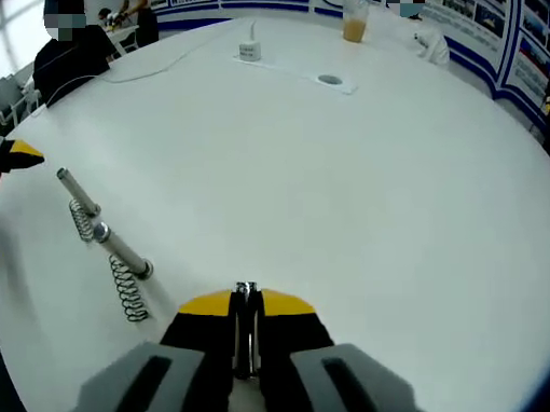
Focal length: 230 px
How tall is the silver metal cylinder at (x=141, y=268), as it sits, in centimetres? about 5.8 centimeters
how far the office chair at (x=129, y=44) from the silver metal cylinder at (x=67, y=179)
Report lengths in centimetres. about 229.3 centimeters
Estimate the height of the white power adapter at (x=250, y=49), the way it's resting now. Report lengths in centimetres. about 4.1 centimeters
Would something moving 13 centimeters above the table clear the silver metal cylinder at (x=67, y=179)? yes
